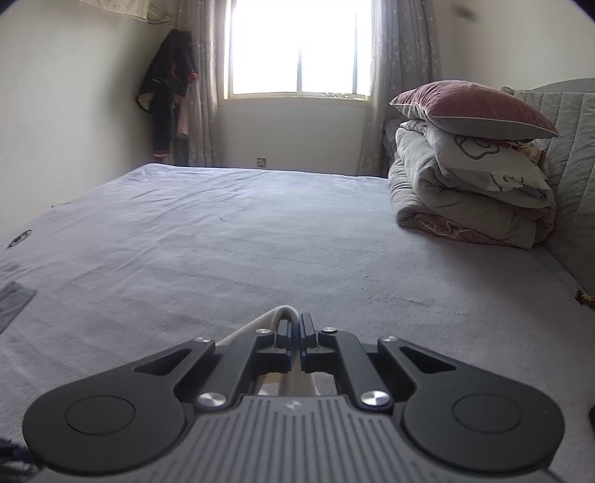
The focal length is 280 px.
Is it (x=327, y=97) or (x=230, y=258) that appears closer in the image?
(x=230, y=258)

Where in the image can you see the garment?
[294,314]

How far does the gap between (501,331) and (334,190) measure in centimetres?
88.1

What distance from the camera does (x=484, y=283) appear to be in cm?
49.8

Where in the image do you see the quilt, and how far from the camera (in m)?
(446, 200), 0.668 m

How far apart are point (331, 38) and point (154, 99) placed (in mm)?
1698

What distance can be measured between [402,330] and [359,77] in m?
2.463

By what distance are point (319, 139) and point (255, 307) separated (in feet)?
7.125

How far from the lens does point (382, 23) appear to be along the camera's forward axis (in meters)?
1.576

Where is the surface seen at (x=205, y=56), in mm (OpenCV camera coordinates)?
(-788, -1758, 1940)

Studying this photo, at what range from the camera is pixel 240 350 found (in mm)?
84

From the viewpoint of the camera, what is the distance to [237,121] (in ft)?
7.643

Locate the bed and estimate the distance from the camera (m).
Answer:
(222, 242), 0.656 m

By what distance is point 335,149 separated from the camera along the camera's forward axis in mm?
2323

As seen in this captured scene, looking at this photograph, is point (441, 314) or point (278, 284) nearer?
point (441, 314)

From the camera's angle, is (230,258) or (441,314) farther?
(230,258)

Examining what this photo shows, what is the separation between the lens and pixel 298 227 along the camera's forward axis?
0.746 m

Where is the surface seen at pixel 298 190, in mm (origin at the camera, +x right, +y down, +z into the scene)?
(19, -250, 1098)

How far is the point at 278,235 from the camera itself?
0.702 meters

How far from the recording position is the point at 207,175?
1361 mm

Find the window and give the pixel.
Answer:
(297,48)
